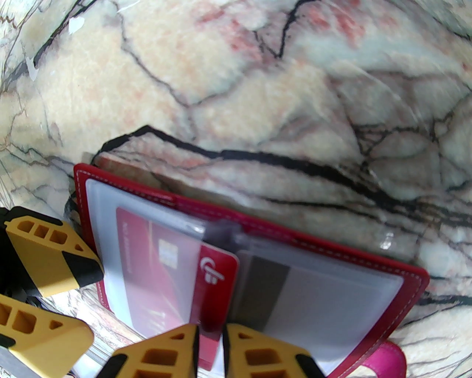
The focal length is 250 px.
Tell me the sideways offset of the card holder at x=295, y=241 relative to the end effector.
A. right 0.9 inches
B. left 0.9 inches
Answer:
A
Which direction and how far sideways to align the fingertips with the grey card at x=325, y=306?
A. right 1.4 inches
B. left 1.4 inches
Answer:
A
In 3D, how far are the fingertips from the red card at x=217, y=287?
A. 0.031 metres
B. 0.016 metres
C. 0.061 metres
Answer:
B
